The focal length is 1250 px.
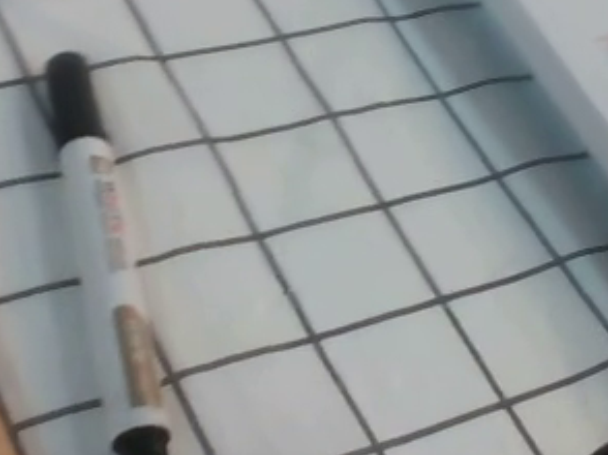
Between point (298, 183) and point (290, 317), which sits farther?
point (298, 183)

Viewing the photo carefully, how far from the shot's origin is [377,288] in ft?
1.28

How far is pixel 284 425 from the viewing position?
0.35 m

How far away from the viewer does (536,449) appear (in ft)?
1.21

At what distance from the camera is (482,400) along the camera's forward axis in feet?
1.23

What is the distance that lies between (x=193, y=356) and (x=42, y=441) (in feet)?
0.17

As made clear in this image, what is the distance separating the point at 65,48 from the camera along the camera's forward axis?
41.9 centimetres

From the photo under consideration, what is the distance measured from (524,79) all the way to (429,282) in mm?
111

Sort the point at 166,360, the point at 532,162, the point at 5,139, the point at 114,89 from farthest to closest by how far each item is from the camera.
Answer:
the point at 532,162 > the point at 114,89 > the point at 5,139 > the point at 166,360

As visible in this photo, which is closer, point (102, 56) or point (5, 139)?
point (5, 139)

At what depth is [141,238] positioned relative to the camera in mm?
378

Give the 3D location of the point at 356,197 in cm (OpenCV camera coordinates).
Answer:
(1.7, -1.0, 41.3)

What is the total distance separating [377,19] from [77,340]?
0.19m

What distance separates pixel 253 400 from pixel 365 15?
0.584 feet

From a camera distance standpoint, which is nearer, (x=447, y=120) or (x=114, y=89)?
(x=114, y=89)

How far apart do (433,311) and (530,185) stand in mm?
73

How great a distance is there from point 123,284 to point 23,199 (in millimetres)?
50

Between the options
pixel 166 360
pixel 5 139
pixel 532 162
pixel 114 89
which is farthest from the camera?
pixel 532 162

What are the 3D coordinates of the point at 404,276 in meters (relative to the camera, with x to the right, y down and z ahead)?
(0.032, 0.015, 0.398)

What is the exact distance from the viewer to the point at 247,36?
0.45 m

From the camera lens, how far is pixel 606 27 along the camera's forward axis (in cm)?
45.6

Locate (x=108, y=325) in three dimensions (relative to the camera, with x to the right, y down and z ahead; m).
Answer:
(-0.053, 0.027, 0.340)

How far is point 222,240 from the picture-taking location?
15.19 inches
